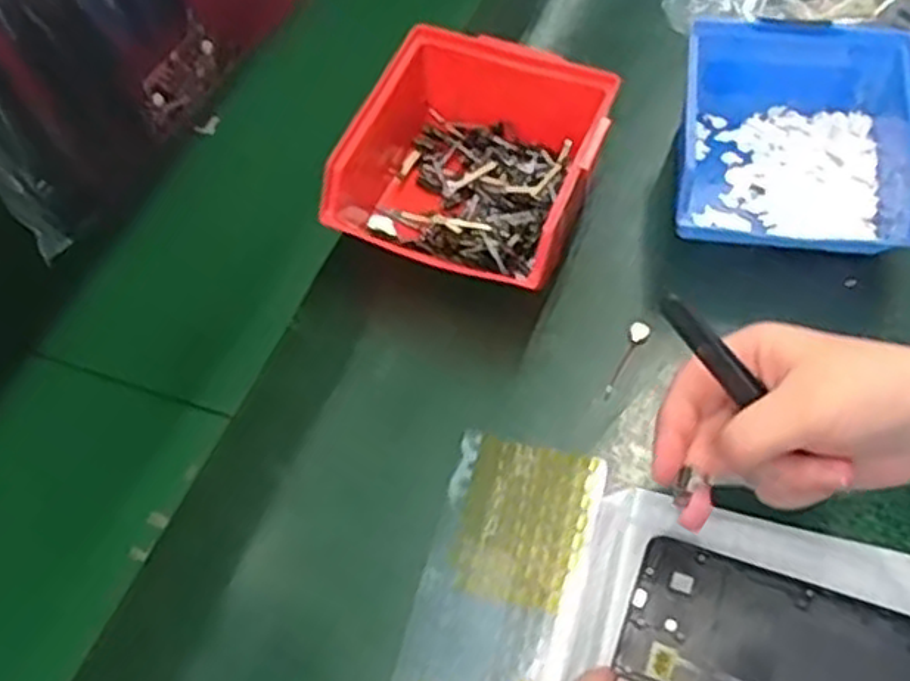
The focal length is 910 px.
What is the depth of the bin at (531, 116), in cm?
49.4
